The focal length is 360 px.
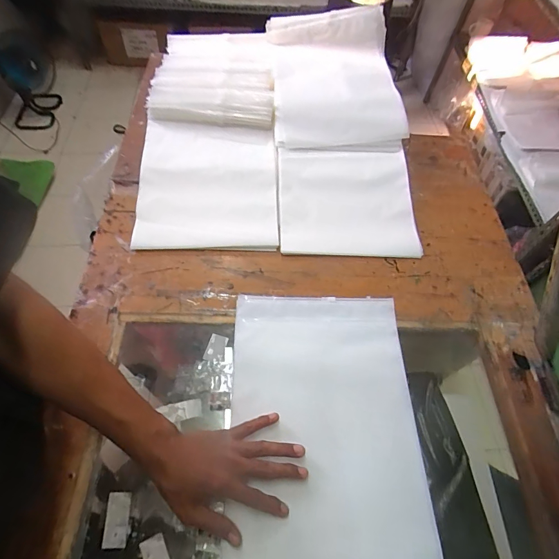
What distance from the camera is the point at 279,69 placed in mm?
751

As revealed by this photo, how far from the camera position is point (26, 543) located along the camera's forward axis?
0.404 m

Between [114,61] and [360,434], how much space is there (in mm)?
2446

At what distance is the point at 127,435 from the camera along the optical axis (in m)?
0.399

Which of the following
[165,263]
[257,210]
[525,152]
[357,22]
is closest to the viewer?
[165,263]

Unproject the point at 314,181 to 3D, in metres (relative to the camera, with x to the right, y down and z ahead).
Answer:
(0.066, -0.185, 0.679)

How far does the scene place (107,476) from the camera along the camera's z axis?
452 millimetres

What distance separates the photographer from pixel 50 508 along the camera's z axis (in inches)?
16.74

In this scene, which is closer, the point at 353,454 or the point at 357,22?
the point at 353,454

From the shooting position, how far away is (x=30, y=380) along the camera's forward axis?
361mm

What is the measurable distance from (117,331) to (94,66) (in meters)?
2.196

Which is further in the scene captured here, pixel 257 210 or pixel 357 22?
pixel 357 22

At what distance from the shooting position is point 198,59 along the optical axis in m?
0.818

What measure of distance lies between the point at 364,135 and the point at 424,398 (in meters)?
0.493

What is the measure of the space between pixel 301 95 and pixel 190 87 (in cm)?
22.3

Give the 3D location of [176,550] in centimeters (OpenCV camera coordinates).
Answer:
(-11.7, 30.6, 40.9)

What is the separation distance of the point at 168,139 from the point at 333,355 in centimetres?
52.6

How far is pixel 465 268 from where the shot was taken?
2.092ft

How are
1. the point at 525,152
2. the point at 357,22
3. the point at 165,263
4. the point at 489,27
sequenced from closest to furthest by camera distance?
the point at 165,263
the point at 357,22
the point at 525,152
the point at 489,27

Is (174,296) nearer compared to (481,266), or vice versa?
(174,296)

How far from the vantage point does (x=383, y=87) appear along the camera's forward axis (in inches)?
28.41

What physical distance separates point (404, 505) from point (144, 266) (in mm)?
505

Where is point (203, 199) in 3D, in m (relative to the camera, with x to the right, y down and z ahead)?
(-0.140, -0.147, 0.667)
